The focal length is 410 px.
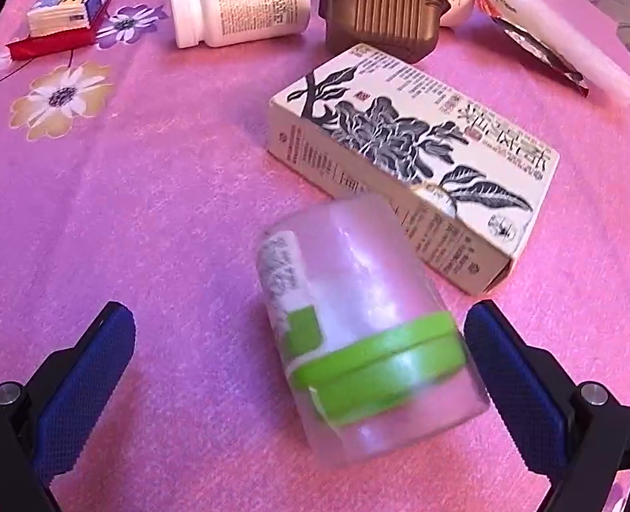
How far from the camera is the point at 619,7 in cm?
105.1

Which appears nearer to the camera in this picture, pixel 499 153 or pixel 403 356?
pixel 403 356

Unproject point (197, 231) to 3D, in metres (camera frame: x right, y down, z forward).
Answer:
(-0.048, -0.009, 0.163)

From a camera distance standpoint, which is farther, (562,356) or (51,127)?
(51,127)

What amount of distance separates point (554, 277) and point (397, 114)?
104mm

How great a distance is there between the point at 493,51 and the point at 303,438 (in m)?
0.281

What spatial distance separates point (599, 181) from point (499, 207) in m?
0.119

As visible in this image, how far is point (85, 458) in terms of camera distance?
113 millimetres

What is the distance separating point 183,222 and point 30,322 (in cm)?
7.9

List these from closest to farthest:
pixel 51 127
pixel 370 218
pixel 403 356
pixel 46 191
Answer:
1. pixel 403 356
2. pixel 370 218
3. pixel 46 191
4. pixel 51 127

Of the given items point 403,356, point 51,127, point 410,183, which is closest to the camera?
point 403,356

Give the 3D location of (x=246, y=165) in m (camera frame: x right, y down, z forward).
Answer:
(-0.031, -0.041, 0.182)

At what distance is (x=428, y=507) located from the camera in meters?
0.117

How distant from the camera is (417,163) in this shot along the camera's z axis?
0.149 m

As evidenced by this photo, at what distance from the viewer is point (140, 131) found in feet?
0.617

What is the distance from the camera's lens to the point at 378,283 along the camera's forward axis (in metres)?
0.105

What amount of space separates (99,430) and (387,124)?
6.32 inches

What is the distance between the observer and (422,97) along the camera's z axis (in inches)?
6.66

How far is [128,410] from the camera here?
0.409ft

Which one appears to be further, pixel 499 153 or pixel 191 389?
pixel 499 153

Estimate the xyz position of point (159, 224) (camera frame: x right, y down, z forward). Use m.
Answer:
(-0.065, -0.012, 0.163)

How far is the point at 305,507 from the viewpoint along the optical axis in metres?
0.115

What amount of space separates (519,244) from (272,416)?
0.105m
